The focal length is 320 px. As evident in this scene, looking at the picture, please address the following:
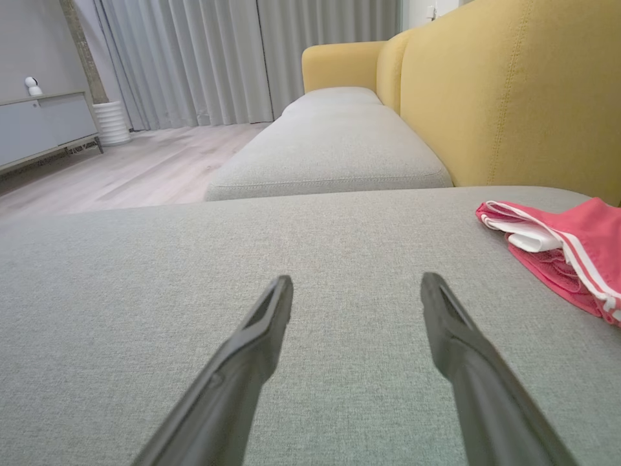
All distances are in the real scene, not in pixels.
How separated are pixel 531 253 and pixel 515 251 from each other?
0.02 m

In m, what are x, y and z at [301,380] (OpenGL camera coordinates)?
(-0.006, -0.093, -0.196)

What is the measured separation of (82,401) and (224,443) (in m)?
0.20

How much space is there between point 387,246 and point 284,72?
12.650ft

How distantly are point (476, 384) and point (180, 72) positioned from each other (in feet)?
14.29

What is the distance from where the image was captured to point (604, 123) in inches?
19.82

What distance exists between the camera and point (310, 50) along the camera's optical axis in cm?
281.7

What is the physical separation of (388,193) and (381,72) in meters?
2.04

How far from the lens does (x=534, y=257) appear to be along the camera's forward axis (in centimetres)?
26.1

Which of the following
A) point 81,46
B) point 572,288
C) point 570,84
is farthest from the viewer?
point 81,46

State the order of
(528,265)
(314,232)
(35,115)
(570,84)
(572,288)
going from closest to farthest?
(572,288), (528,265), (314,232), (570,84), (35,115)

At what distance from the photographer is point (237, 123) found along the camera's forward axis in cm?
393.3

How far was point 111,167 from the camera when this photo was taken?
2.54m

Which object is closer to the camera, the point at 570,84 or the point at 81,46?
the point at 570,84

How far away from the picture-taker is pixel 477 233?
1.052 feet

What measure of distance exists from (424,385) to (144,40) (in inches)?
174.02

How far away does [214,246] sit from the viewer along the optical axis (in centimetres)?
34.7

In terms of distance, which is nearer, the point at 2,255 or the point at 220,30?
the point at 2,255

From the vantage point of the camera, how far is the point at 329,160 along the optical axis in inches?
29.09

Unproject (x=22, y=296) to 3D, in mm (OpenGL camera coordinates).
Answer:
(-263, -59, -313)

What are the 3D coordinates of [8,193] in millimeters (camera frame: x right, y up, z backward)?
(-1911, 244, -2217)

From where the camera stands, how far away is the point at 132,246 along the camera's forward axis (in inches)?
14.81
